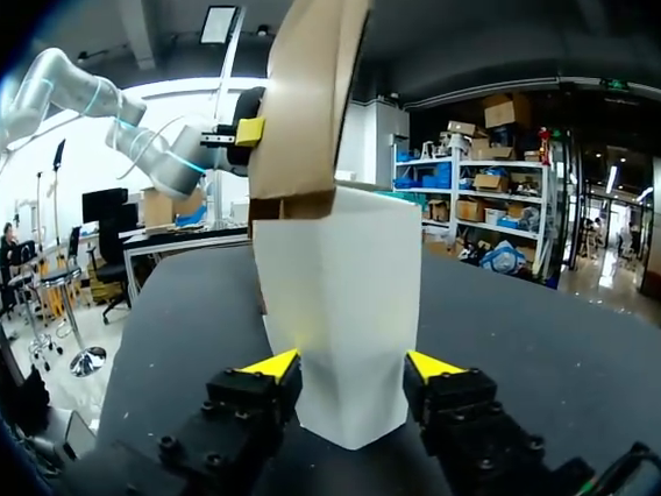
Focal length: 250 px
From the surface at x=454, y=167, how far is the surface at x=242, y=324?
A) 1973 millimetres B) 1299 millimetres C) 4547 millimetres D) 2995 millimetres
D)
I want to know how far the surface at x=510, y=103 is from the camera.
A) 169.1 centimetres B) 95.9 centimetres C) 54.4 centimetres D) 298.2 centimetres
A)
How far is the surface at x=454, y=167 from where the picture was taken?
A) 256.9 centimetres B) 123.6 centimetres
A)
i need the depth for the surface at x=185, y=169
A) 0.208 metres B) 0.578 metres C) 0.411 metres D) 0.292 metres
C)
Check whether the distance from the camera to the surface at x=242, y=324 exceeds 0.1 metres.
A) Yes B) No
A)
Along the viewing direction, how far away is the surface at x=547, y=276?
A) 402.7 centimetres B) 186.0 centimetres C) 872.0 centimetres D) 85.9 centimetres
B)
